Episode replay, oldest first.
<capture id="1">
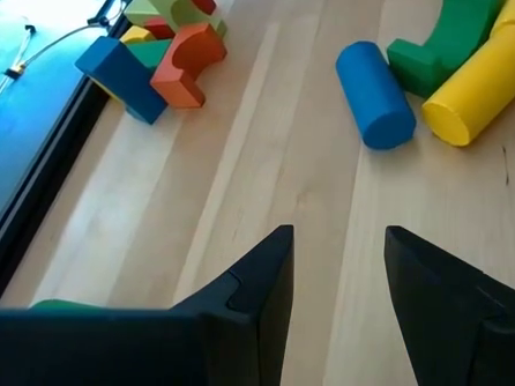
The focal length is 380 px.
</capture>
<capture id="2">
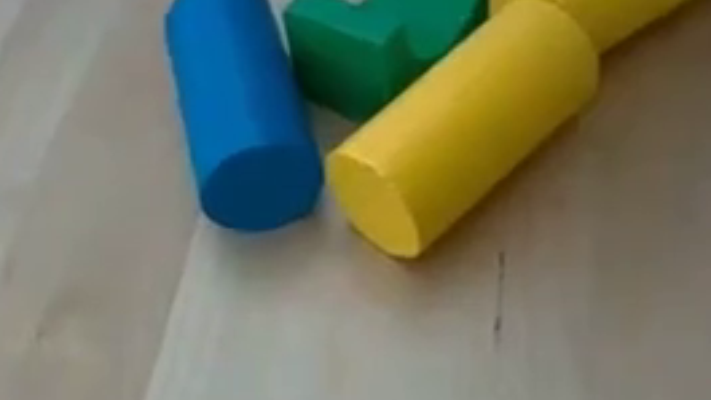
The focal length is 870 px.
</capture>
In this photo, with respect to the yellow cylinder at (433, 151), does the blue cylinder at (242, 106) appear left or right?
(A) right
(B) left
(B)
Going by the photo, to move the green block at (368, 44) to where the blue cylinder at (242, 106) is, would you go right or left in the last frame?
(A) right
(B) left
(B)
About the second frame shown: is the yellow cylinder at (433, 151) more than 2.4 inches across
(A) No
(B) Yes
(A)
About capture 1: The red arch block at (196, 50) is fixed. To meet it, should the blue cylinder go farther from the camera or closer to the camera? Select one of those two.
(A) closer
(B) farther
(B)
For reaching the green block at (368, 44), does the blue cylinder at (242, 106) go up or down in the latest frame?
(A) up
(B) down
(A)
